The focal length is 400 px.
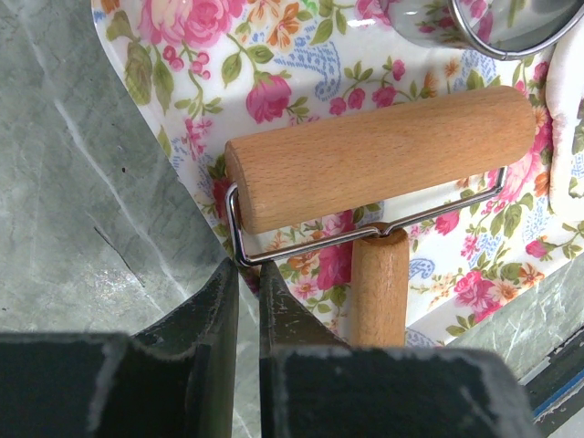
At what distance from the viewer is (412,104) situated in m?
0.127

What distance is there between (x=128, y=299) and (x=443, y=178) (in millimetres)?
120

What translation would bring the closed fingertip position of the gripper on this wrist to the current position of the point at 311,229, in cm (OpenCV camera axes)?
(2.3, -1.4, 0.5)

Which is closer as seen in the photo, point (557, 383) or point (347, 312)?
point (347, 312)

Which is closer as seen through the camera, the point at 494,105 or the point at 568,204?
the point at 494,105

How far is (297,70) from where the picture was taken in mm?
127

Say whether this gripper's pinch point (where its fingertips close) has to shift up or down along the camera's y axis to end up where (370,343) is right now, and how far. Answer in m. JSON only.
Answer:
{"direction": "down", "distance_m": 0.034}

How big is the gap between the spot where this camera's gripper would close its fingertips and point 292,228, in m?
0.021

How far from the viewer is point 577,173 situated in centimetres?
21.3

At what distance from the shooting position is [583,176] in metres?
0.217

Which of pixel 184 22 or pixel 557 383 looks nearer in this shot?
pixel 184 22

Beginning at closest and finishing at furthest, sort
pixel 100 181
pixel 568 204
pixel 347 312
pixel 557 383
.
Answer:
pixel 100 181, pixel 347 312, pixel 568 204, pixel 557 383

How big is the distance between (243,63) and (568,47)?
14.0cm

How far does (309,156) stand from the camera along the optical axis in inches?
4.42

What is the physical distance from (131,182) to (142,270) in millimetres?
35

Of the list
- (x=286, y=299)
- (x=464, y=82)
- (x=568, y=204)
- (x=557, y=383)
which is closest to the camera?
(x=286, y=299)

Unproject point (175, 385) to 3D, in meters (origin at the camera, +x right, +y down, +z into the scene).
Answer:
(-0.013, 0.019, 0.044)

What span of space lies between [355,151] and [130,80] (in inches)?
2.53

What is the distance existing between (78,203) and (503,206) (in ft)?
0.629

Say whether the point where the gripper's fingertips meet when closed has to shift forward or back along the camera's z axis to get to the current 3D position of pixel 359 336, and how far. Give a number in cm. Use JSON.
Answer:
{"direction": "forward", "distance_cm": 2.2}

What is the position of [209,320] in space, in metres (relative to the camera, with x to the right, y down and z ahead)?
(-0.018, 0.023, 0.086)

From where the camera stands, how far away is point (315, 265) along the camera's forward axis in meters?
0.167

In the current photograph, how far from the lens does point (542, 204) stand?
0.216 m

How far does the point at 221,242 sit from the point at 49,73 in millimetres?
71

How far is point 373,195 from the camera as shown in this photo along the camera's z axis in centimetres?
12.5

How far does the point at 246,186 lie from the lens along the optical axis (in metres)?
0.107

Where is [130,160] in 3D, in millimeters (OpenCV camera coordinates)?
(-52, -19, 123)
